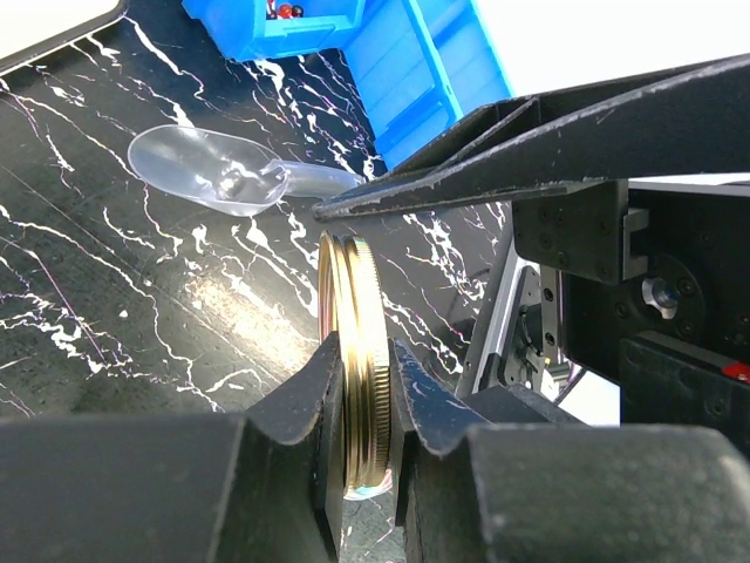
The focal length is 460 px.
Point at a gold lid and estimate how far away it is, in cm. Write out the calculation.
Position in the image: (349, 302)
Opposite edges: (342, 237), (369, 486)
Size in the image = sqrt((369 - 342)**2 + (486 - 237)**2) = 250 px
Real size ~ 7.2 cm
Depth = focal length * real size / size in the image = 460 * 7.2 / 250 = 13.2 cm
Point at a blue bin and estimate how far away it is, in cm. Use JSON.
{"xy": [238, 26], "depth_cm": 37.8}
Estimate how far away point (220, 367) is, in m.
0.324
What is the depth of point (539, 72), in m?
0.657
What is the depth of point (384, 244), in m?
0.478
